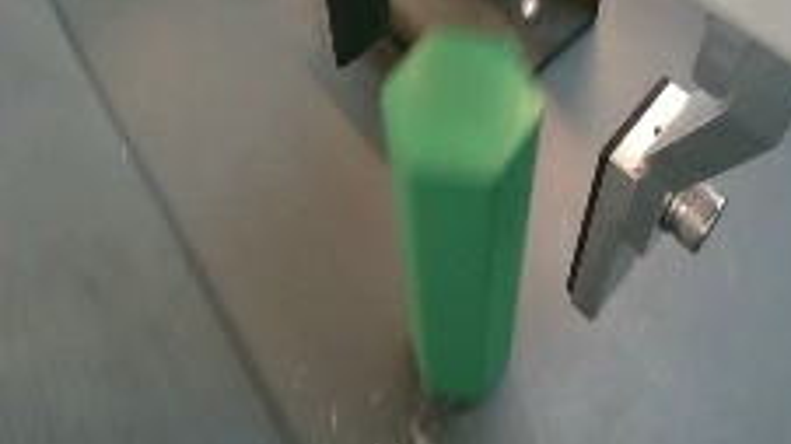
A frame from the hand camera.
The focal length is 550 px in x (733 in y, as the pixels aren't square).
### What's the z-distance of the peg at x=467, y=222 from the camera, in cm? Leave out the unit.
13.8

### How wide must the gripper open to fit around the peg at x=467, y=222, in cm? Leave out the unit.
3.4

